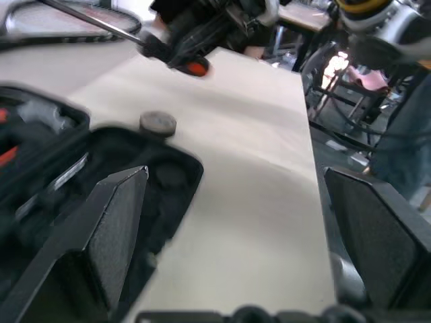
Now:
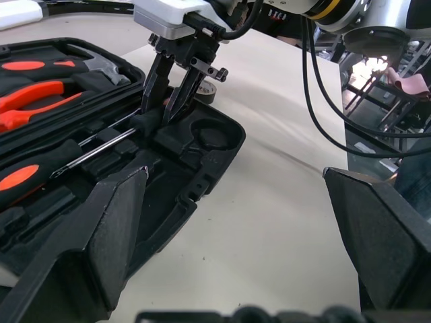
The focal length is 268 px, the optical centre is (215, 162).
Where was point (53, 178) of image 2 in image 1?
out of view
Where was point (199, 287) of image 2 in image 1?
out of view
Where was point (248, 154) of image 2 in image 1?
[210, 185]
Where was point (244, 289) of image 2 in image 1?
out of view
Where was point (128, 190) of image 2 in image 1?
on the gripper
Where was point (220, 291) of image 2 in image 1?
out of view
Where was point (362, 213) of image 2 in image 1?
on the gripper
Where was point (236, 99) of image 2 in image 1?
[193, 124]
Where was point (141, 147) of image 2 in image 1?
hidden
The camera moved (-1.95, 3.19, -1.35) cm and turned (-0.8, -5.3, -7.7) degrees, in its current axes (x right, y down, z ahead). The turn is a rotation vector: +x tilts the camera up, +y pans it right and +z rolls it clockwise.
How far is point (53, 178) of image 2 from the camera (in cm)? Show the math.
In image 1: out of view, so can't triangulate
Depth ≈ 20.3 cm
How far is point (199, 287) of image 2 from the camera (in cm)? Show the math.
In image 1: out of view, so can't triangulate
Depth ≈ 18.9 cm
